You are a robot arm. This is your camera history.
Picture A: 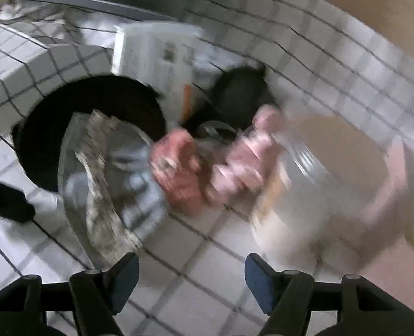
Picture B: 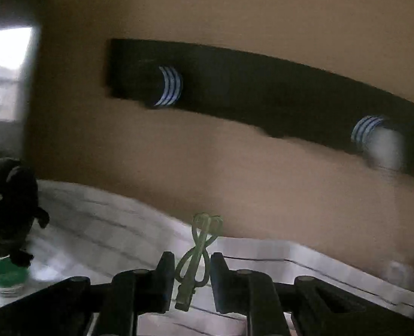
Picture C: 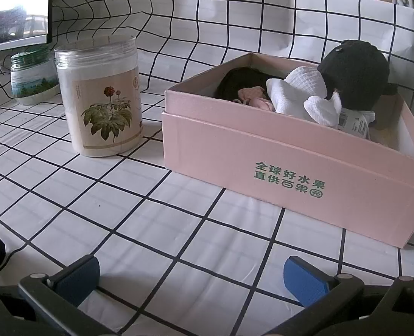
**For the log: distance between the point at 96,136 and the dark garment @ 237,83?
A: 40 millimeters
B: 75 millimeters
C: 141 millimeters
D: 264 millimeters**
C

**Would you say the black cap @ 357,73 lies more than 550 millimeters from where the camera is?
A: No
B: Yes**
A

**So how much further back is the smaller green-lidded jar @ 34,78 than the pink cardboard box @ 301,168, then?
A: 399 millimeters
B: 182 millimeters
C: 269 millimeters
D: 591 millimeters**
B

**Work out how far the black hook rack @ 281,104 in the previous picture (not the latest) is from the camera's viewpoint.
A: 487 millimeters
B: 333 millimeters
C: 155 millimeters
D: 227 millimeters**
B

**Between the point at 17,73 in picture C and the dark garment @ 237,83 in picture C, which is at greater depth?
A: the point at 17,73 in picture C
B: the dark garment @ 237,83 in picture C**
A

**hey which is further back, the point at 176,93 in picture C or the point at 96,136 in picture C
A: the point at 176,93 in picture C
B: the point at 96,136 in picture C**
B

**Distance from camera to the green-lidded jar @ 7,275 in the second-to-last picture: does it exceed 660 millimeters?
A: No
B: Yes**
A

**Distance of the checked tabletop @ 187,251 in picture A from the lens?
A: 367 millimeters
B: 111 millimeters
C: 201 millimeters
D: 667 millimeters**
C

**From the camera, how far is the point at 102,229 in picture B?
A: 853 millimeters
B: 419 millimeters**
B

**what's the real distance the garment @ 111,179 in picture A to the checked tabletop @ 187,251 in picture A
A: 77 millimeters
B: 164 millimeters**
A

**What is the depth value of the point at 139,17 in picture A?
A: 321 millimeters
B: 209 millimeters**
A

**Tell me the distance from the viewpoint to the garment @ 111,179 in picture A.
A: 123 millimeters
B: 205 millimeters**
B

